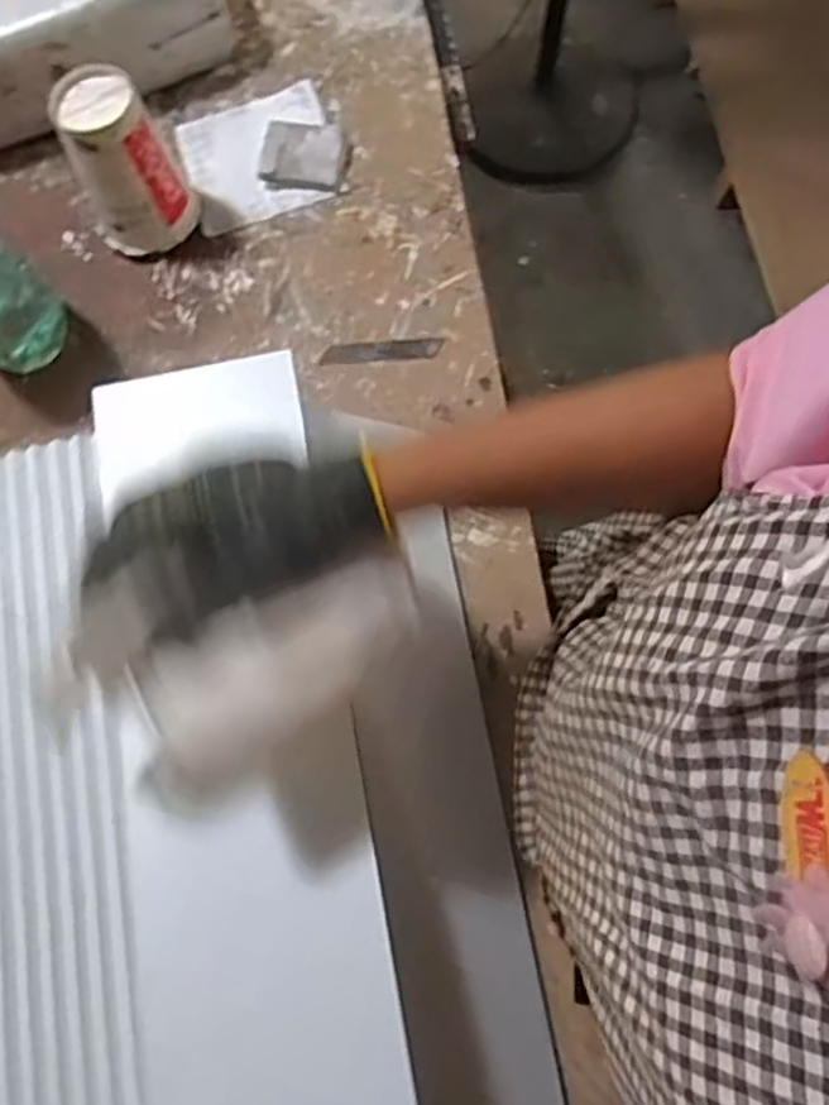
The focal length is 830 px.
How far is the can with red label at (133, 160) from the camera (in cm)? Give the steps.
Edge pixels: (76, 67), (167, 251)
Real size ≈ 16.3 cm
Size in the image = √((167 − 76)² + (251 − 67)²) = 205 px
Distance = focal length × real size ÷ size in the image = 830 × 16.3 ÷ 205 = 66.0 cm
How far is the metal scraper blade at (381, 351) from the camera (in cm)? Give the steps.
Edge pixels: (320, 356), (441, 348)
Real size ≈ 10.0 cm
Size in the image = √((441 − 320)² + (356 − 348)²) = 121 px
Distance = focal length × real size ÷ size in the image = 830 × 10.0 ÷ 121 = 68.6 cm
